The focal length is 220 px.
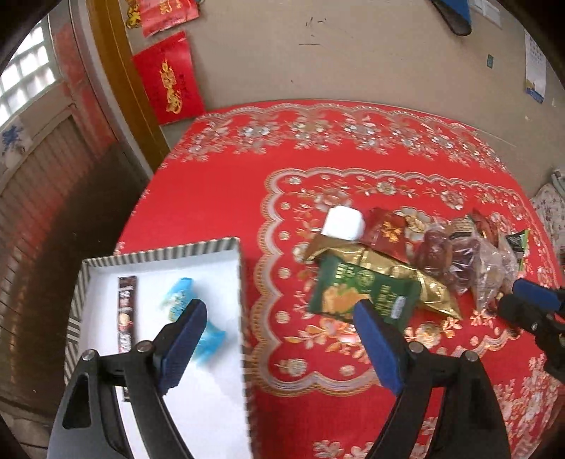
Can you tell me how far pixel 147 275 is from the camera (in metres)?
0.219

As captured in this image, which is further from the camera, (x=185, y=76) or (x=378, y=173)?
(x=185, y=76)

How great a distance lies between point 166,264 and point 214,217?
8.7 centimetres

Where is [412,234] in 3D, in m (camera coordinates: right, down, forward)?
(0.159, -0.010, 0.223)

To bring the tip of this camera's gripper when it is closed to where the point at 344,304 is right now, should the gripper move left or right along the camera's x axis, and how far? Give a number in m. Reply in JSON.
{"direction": "right", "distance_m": 0.056}

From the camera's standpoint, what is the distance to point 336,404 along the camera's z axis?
0.140 metres

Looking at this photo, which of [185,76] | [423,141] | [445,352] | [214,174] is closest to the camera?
[445,352]

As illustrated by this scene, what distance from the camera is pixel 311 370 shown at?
15.9 centimetres

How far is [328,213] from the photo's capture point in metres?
0.247

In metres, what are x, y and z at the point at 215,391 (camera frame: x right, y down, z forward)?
(-0.055, 0.130, 0.152)

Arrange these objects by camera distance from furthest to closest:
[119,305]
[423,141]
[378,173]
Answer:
[423,141], [378,173], [119,305]

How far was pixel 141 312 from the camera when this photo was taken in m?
0.196

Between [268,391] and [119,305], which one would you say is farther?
[119,305]

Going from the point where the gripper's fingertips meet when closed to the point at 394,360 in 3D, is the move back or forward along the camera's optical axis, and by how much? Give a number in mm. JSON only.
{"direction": "back", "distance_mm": 68}

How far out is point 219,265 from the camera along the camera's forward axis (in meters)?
0.217

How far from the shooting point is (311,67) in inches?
15.55

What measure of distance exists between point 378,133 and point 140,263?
0.445 metres

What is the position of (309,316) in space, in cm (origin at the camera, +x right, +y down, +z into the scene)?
(2.7, 6.6, 18.7)

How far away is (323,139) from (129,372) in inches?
15.27

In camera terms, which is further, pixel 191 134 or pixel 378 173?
pixel 191 134

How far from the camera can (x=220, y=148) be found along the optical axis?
0.355 metres

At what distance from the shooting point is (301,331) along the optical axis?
18.0 centimetres

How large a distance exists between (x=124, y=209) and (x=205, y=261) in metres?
0.466

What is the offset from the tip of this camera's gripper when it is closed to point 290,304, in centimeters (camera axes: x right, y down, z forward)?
(1.0, 2.2, 6.4)

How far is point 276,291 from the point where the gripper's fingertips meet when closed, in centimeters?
7.3

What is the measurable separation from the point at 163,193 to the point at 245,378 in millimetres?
292

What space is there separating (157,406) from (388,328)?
92 mm
